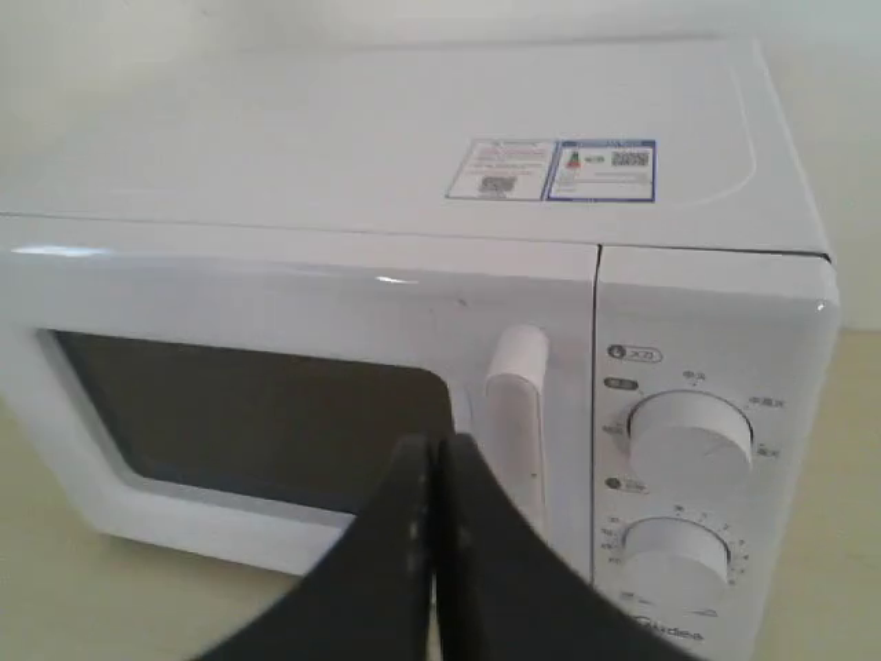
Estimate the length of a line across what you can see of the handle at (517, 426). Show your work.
Actual size ~ 2.0 cm
Edges: (489, 426), (541, 427)
Size in the image = sqrt((541 - 489)**2 + (427 - 426)**2) = 52 px
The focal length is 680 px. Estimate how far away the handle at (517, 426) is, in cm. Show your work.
Distance = focal length * actual size / size in the image = 680 * 2.0 / 52 = 26.2 cm
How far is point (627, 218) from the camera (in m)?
0.28
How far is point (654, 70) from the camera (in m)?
0.43
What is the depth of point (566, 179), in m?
0.32
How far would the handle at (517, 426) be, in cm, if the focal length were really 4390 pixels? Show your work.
Distance = focal length * actual size / size in the image = 4390 * 2.0 / 52 = 168.8 cm
